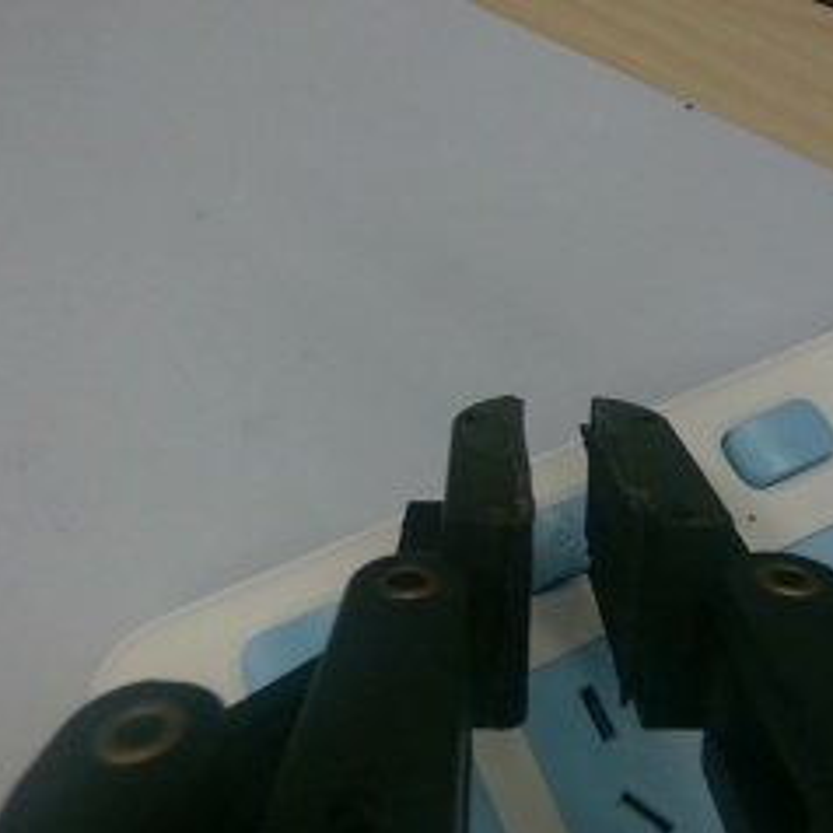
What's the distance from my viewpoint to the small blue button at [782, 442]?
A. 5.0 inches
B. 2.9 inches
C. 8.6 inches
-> A. 5.0 inches
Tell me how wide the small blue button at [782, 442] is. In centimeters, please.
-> 1.1 centimeters
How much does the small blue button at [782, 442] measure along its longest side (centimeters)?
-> 1.8 centimeters
